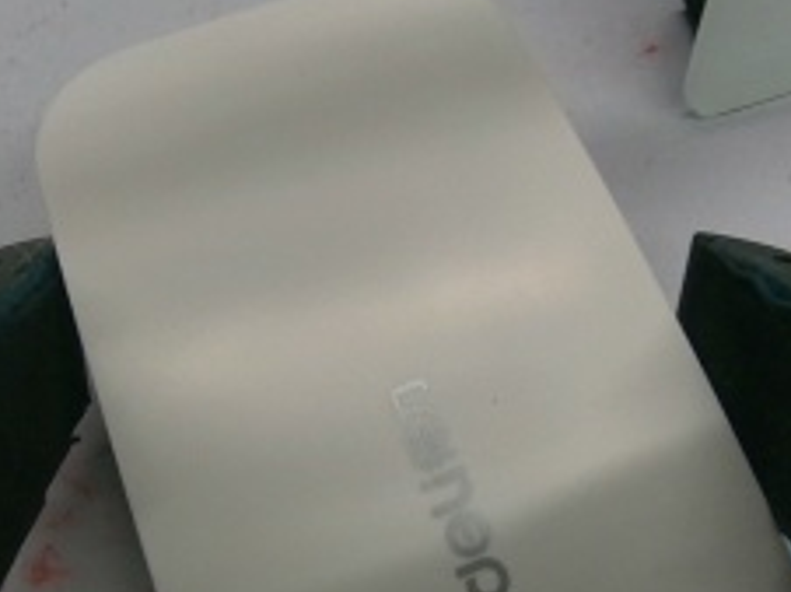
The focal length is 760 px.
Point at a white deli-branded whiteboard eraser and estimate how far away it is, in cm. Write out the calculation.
Pixel: (467, 558)
Opposite edges: (135, 512), (679, 339)
Size in the image = √((679 - 135)² + (512 - 339)²) = 571 px
True size ≈ 5.8 cm
Depth = focal length · true size / size in the image = 760 · 5.8 / 571 = 7.7 cm
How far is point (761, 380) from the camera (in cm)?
8.1
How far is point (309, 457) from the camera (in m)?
0.08
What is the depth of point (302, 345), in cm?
8.0
